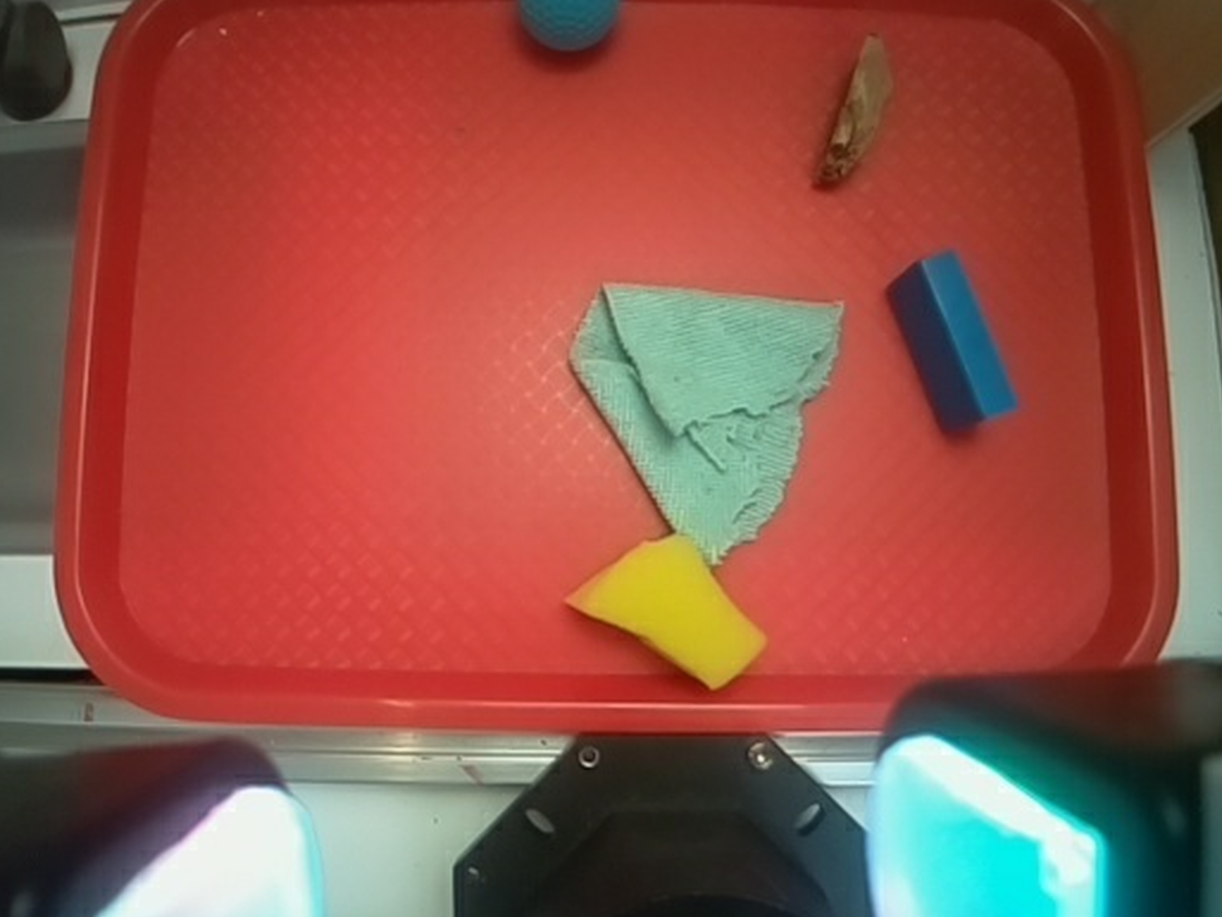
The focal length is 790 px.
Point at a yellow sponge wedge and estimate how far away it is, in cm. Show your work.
Pixel: (672, 608)
Opposite edges: (619, 559), (719, 687)
Apparent span = sqrt((719 - 619)^2 + (687 - 559)^2) = 162 px
Physical span: about 5.8 cm
Depth = focal length * physical span / apparent span = 790 * 5.8 / 162 = 28.3 cm
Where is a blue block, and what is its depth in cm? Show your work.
Pixel: (949, 341)
Opposite edges: (918, 263), (983, 422)
Apparent span = sqrt((983 - 918)^2 + (422 - 263)^2) = 172 px
Physical span: about 6.3 cm
Depth = focal length * physical span / apparent span = 790 * 6.3 / 172 = 28.9 cm
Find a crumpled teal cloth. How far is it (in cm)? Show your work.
Pixel: (711, 396)
Opposite edges: (686, 534), (711, 293)
Apparent span = sqrt((711 - 686)^2 + (534 - 293)^2) = 242 px
Physical span: about 9.4 cm
Depth = focal length * physical span / apparent span = 790 * 9.4 / 242 = 30.7 cm
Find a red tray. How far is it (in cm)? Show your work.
Pixel: (351, 415)
Opposite edges: (72, 333), (1161, 333)
Apparent span = 1161 - 72 = 1089 px
Physical span: about 42.4 cm
Depth = focal length * physical span / apparent span = 790 * 42.4 / 1089 = 30.8 cm
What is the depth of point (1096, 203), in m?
0.310
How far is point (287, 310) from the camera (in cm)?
31.0
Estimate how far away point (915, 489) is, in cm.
30.5
